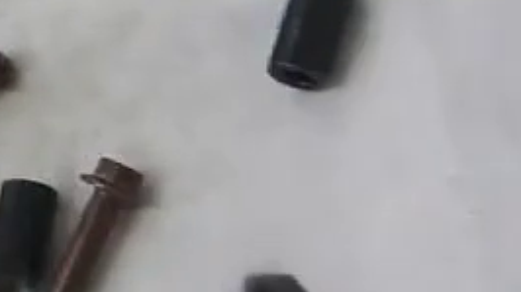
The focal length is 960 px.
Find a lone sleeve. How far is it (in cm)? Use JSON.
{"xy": [310, 24], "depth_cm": 27.0}
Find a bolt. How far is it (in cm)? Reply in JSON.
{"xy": [75, 251], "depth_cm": 27.9}
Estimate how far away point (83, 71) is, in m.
0.320
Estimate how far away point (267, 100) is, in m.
0.282
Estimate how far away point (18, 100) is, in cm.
32.8
